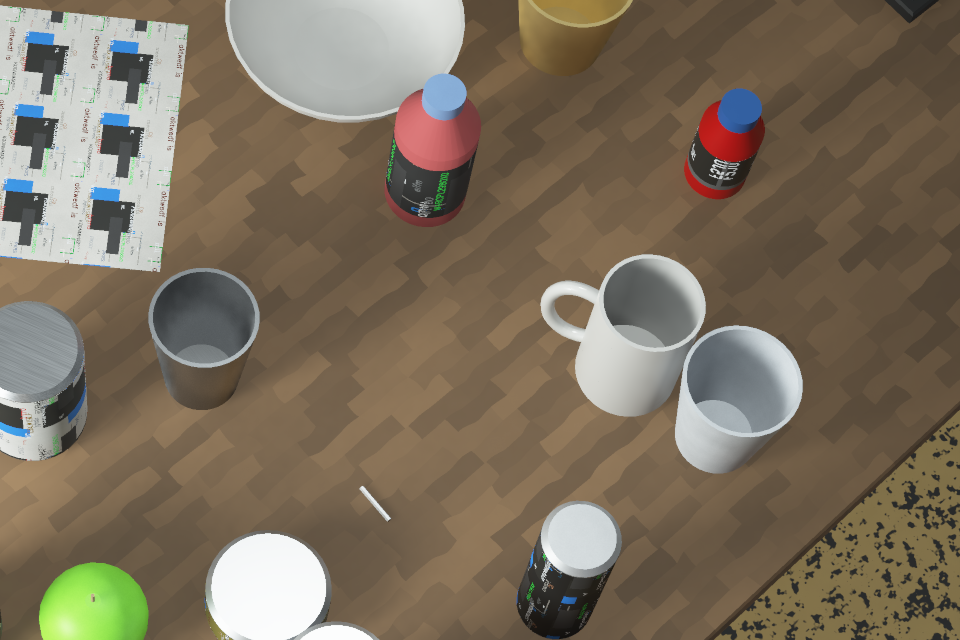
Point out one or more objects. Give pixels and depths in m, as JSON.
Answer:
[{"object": "cup", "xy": [203, 334], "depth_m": 1.837}, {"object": "can", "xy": [266, 588], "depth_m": 1.742}]

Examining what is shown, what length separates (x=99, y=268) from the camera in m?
1.87

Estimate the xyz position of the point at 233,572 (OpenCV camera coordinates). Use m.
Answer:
(-0.166, 0.170, 1.744)

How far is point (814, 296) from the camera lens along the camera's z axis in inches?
75.81

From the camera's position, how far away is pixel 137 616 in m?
1.70

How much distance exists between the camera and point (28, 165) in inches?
74.70

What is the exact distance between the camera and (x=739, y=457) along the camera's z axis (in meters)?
1.81

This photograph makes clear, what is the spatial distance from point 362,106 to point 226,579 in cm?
39.7

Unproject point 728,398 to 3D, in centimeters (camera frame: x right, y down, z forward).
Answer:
(17.9, 5.7, 187.1)

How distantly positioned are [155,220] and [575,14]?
369mm

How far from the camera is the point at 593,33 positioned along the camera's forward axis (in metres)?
1.91

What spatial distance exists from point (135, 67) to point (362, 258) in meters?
0.23

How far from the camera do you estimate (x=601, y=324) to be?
5.840 ft

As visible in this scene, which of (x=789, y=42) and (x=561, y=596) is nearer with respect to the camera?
(x=561, y=596)

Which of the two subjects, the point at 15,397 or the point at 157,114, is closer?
the point at 15,397

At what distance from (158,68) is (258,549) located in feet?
1.33

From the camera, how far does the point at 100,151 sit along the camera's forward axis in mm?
1909

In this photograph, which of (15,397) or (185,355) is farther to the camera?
(185,355)
